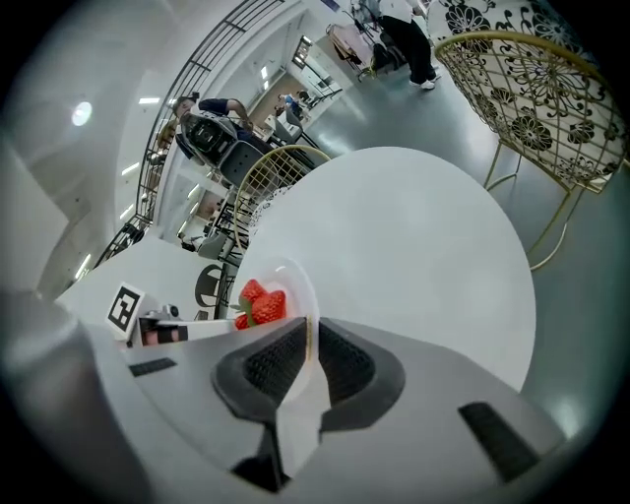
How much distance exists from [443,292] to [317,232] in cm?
16.3

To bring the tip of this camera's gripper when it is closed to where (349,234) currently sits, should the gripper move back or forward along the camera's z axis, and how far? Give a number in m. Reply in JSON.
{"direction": "forward", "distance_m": 0.058}

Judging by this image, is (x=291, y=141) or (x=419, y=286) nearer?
(x=419, y=286)

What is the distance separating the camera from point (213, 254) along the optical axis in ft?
5.959

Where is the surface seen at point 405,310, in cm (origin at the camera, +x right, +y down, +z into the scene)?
(6.8, 4.6, 9.6)

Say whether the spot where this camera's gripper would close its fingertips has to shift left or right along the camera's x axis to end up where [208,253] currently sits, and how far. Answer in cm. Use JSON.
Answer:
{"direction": "left", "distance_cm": 143.1}

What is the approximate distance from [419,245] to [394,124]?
202.0cm

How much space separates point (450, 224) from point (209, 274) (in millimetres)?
2307

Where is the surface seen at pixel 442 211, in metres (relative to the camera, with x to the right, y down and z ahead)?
(0.107, -0.032, 0.099)

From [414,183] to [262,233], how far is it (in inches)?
13.36

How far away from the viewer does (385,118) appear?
140.6cm

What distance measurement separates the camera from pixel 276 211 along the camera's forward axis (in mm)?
357

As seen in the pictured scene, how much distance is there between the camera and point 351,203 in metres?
0.181

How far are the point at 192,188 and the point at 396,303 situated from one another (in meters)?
5.963

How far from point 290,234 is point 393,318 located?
0.207m

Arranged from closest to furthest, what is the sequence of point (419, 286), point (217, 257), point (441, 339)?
1. point (441, 339)
2. point (419, 286)
3. point (217, 257)

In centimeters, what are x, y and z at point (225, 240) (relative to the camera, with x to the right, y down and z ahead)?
(-118.3, -11.5, 183.4)

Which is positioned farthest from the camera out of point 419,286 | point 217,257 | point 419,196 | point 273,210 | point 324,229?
point 217,257

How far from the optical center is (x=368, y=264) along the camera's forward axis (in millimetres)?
134

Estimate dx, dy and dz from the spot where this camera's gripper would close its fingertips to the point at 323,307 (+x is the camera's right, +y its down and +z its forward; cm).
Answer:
(1.7, 0.9, 4.6)

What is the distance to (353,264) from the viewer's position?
146 millimetres

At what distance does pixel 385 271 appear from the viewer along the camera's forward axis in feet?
0.393

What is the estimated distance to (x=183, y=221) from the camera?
4.118 m

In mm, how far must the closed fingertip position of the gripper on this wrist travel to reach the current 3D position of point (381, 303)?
63

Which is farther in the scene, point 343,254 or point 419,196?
point 343,254

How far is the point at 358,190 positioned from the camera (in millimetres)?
181
